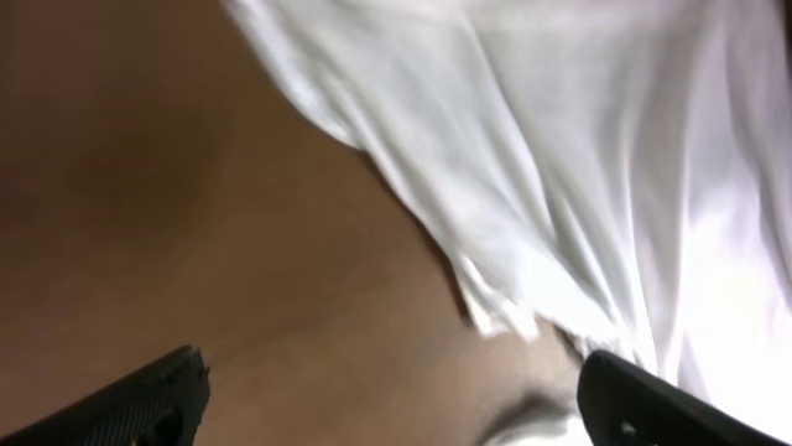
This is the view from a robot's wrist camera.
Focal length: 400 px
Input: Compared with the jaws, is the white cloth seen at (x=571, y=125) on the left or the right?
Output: right
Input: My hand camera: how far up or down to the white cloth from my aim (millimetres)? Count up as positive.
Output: +15
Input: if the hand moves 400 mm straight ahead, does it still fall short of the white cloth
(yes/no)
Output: No.
